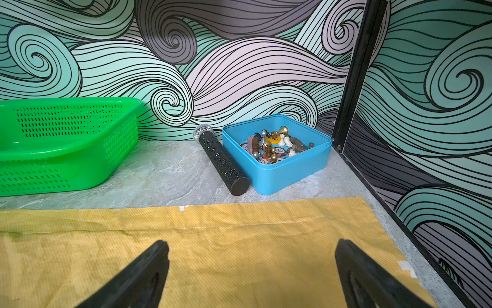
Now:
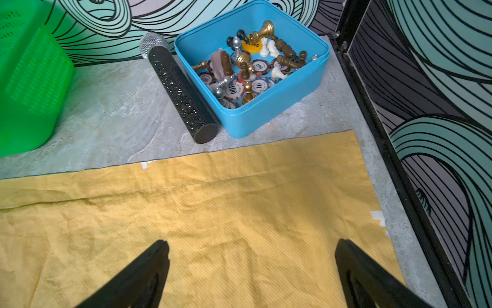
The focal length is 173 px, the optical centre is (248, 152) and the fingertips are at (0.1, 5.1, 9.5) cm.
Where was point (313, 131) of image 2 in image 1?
[327, 195]
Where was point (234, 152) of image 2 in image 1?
[262, 204]
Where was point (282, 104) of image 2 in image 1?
[300, 172]
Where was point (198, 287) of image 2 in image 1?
out of view
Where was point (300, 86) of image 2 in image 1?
[313, 160]
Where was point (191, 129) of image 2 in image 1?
[228, 180]
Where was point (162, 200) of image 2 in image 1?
[196, 236]
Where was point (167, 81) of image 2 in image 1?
[211, 150]
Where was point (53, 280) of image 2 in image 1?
out of view
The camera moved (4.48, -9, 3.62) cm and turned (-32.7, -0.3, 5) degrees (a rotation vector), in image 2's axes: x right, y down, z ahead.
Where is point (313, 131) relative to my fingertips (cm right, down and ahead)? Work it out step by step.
In image 1: (327, 195)
Lens distortion: small, but non-square pixels can throw off triangulation
Estimated depth ≈ 25.9 cm
Right of the camera ≈ 9.8 cm
Down from the camera ≈ -2.9 cm
From the fingertips = (right, down, depth) - fingertips = (9.8, -2.9, 25.9) - (0.1, 5.1, 9.5) = (9.7, -8.0, 16.4) cm
If I closed now, would that point be between the fingertips? no
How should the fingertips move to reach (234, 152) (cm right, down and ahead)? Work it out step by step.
In image 1: (262, 204)
Lens distortion: small, but non-square pixels can throw off triangulation
Estimated depth ≈ 25.0 cm
Right of the camera = (x - centre x) · depth / focal length = (234 - 248) · 25.0 / 173 = -2.0 cm
Down from the camera = (y - centre y) · depth / focal length = (152 - 152) · 25.0 / 173 = 0.0 cm
From the fingertips = (right, down, depth) - fingertips = (-2.0, 0.0, 25.0) - (0.1, 5.1, 9.5) = (-2.1, -5.1, 15.5) cm
If I closed now, would that point be between the fingertips? no
